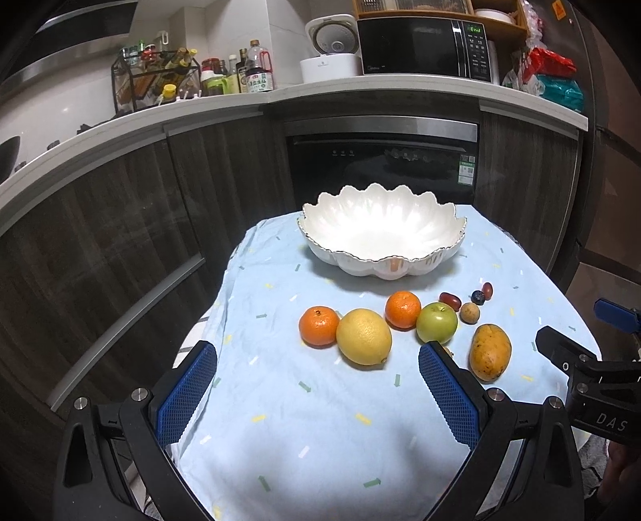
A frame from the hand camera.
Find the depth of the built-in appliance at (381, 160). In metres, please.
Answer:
~0.639 meters
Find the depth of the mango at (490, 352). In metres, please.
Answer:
~0.192 meters
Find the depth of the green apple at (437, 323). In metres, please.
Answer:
~0.232 meters
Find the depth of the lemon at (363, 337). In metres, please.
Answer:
~0.224 meters
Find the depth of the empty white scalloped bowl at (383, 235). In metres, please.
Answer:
~0.455 meters
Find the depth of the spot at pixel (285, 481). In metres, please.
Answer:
~0.150 meters
